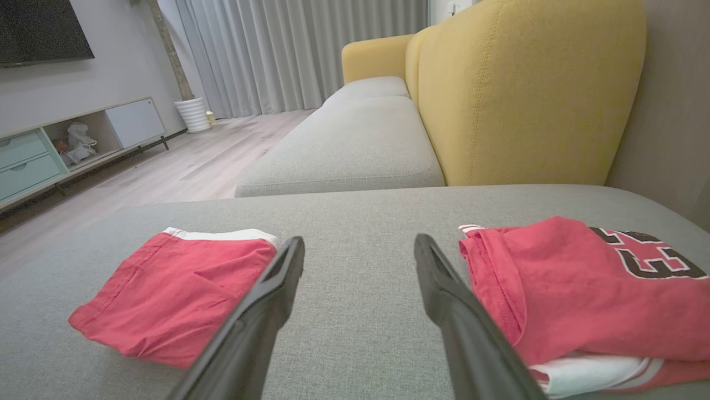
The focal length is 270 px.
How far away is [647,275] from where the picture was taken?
0.228 meters

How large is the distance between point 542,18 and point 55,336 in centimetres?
80.3

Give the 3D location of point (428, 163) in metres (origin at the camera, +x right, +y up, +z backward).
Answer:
(0.184, 0.147, -0.690)

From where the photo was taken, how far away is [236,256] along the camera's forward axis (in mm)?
308

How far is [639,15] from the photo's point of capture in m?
0.411

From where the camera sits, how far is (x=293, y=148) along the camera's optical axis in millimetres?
831

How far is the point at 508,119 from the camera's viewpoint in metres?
0.506

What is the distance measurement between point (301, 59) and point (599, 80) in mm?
3693

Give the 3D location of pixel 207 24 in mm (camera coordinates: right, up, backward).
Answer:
(-1864, 2478, -3341)

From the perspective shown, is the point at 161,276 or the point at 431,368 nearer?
the point at 431,368

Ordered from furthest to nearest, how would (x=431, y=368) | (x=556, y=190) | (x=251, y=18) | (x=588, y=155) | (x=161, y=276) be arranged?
1. (x=251, y=18)
2. (x=588, y=155)
3. (x=556, y=190)
4. (x=161, y=276)
5. (x=431, y=368)

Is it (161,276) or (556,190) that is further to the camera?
(556,190)

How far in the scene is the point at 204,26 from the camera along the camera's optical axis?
132.10 inches

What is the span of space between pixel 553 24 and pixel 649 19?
0.177m

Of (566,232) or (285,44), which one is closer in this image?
(566,232)

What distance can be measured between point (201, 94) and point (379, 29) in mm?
2491

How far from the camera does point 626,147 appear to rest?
1.668 ft

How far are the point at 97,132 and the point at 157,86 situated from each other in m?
1.094

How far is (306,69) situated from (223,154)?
1933 mm

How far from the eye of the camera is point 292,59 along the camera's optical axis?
3.479m

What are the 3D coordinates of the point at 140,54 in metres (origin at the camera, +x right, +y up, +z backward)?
(-2.231, 1.731, -2.724)

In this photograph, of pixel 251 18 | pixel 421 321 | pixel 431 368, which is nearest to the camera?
pixel 431 368

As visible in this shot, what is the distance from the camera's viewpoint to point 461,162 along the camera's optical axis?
0.605m
